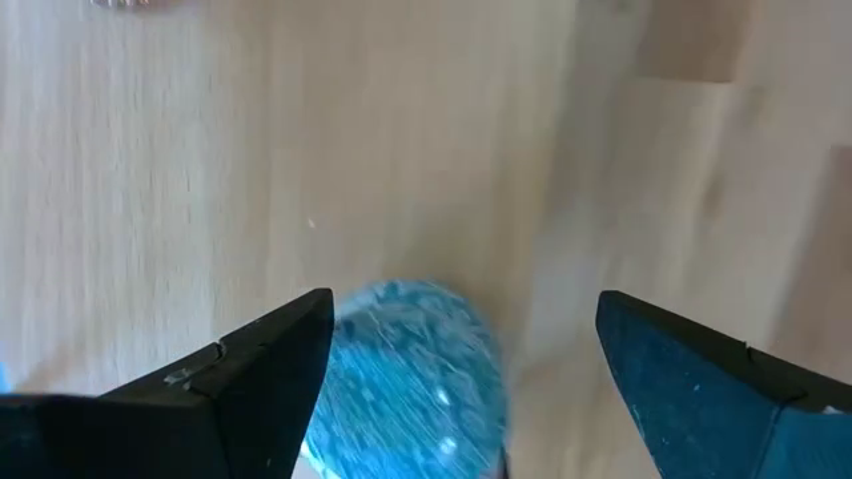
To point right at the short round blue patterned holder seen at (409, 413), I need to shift 15 millimetres to the left and 25 millimetres down.
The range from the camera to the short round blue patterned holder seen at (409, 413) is 113 millimetres.
